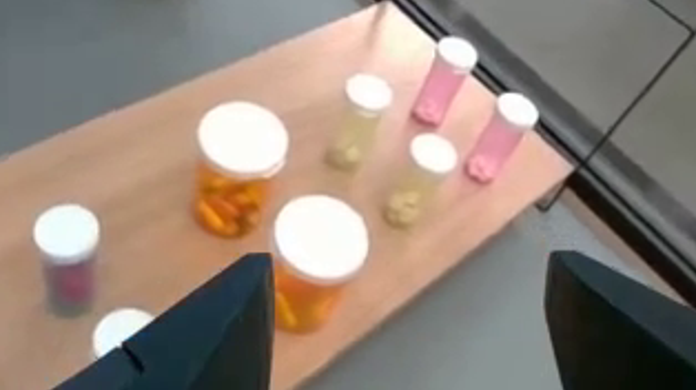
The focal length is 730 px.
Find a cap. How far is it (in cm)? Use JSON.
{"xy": [322, 229], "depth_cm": 34.3}
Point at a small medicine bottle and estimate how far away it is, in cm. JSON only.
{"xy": [242, 138], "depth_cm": 36.0}
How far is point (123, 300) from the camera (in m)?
0.36
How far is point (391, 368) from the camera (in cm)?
42.9
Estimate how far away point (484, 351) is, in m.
0.45
